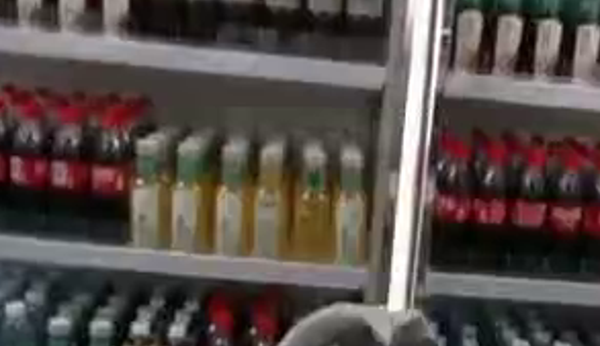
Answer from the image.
**How far are point (582, 168) and point (191, 111) from each other? Report lengths in m.**
0.84m

**Does point (517, 48) appear closer to the camera than point (191, 111) in this picture? Yes or no?**
yes

**Pick the nearer of point (136, 95) and point (359, 80).**
point (359, 80)

**What's the camera's distance to point (582, 168)? Report lengths in m.**
1.22m

**how far is it point (136, 95) to point (359, 80)
Report lengths in m.**
0.56m

**Please report the distance between the lens and point (62, 156). Report lengths in m.**
1.23m

